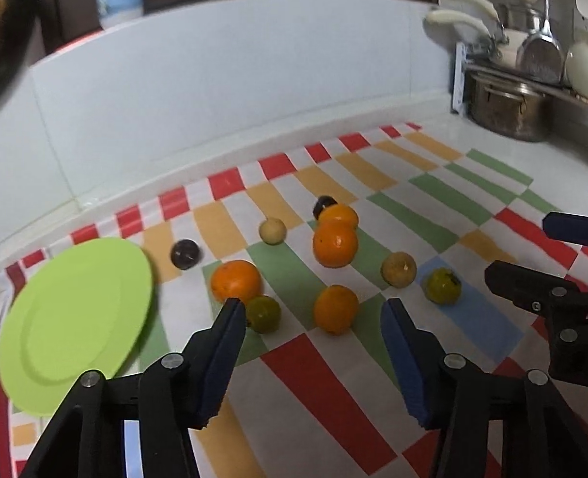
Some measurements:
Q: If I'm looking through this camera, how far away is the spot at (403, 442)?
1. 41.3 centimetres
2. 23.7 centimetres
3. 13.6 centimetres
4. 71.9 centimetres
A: 3. 13.6 centimetres
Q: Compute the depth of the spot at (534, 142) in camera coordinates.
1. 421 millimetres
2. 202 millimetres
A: 1. 421 millimetres
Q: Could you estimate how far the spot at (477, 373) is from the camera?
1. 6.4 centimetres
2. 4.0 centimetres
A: 1. 6.4 centimetres
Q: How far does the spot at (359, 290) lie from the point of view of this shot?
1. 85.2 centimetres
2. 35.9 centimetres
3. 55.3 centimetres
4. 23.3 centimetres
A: 4. 23.3 centimetres
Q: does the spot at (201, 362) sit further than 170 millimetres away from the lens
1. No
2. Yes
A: 1. No
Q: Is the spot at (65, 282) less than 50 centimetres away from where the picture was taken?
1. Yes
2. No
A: 1. Yes
